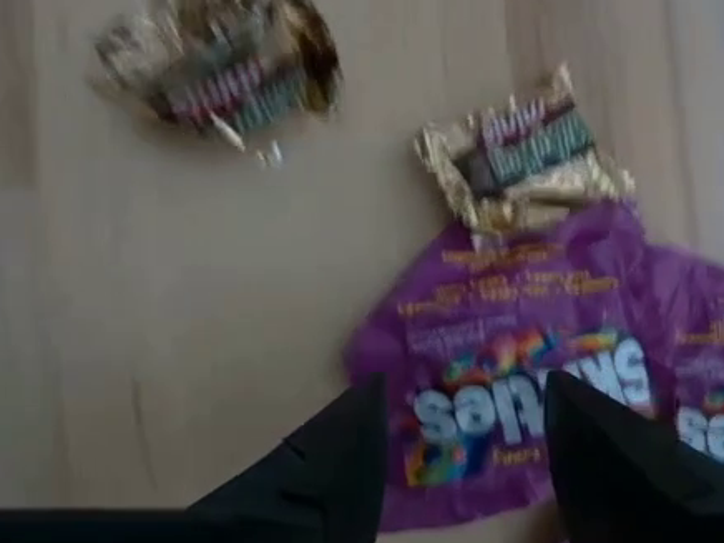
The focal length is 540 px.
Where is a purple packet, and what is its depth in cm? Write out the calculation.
Pixel: (494, 316)
Opposite edges: (485, 252), (535, 503)
Size in the image = √((535 − 485)² + (503 − 252)²) = 256 px
Physical size ≈ 5.8 cm
Depth = focal length × physical size ÷ size in the image = 540 × 5.8 ÷ 256 = 12.2 cm
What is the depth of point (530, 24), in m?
0.141
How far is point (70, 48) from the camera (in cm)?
11.2
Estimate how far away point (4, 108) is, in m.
0.109
